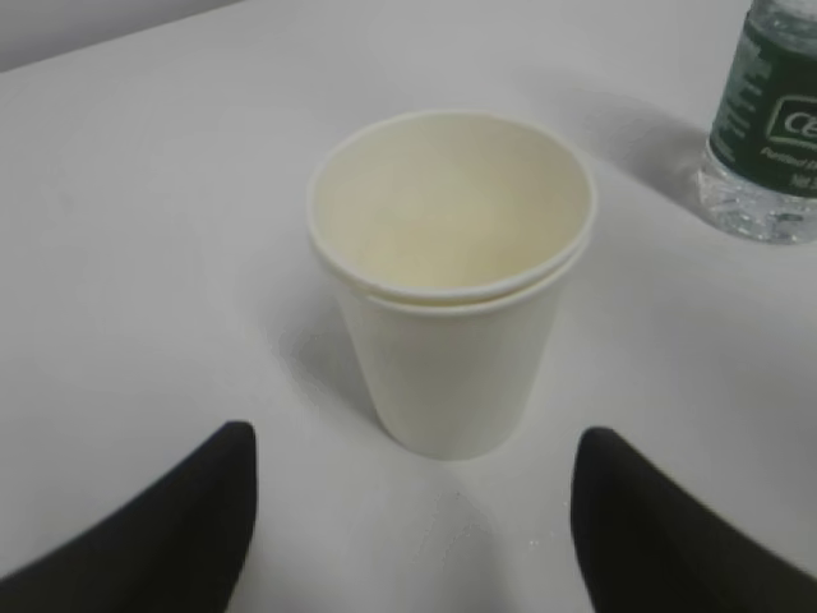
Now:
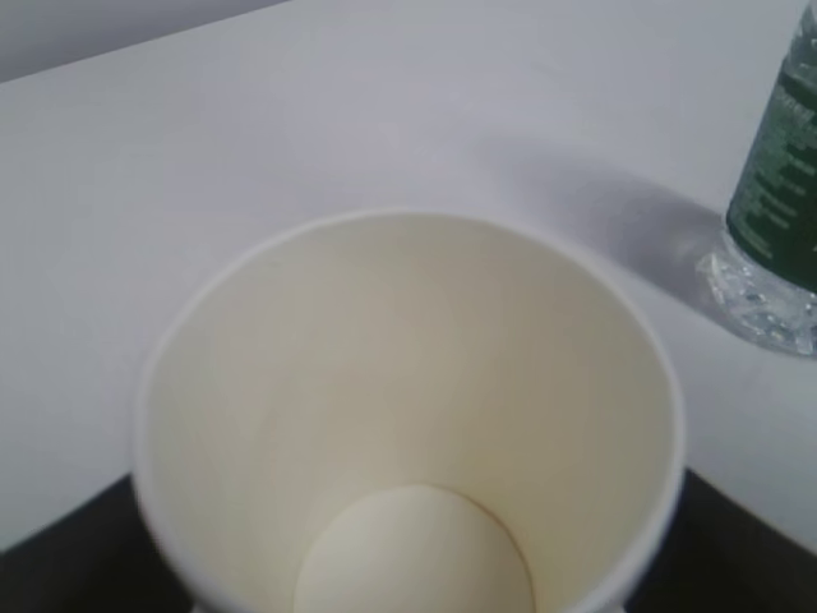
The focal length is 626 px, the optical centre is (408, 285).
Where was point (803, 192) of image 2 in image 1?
[754, 108]
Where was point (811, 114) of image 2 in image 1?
[759, 50]
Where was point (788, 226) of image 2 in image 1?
[744, 135]
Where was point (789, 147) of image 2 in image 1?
[746, 75]
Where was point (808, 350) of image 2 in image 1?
[764, 235]
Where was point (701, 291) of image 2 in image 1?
[689, 194]
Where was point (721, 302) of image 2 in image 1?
[703, 201]
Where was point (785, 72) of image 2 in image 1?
[748, 20]
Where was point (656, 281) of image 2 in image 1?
[655, 187]
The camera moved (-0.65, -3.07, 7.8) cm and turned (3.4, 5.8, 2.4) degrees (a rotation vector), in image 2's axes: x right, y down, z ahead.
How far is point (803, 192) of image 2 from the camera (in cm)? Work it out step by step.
Same point in image 1: (754, 108)
Lens distortion: small
With the camera's turn undone = (754, 108) rotated by (-3.4, -5.8, -2.4) degrees = (665, 143)
Parallax in x = 665 - 803 = -138 px
Pixels from centre = 665 - 408 = 257 px
Depth = (focal length * move right - pixels from centre * move ahead) / parallax = (626 * (-0.65) - 257 * 7.8) / (-138) = (-406.9 - 2004.6) / (-138) = -2411.5 / (-138) = 17.5 cm
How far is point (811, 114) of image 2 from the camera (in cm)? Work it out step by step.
Same point in image 1: (759, 50)
Lens distortion: small
With the camera's turn undone = (759, 50) rotated by (-3.4, -5.8, -2.4) degrees = (665, 89)
Parallax in x = 665 - 811 = -146 px
Pixels from centre = 665 - 408 = 257 px
Depth = (focal length * move right - pixels from centre * move ahead) / parallax = (626 * (-0.65) - 257 * 7.8) / (-146) = (-406.9 - 2004.6) / (-146) = -2411.5 / (-146) = 16.5 cm
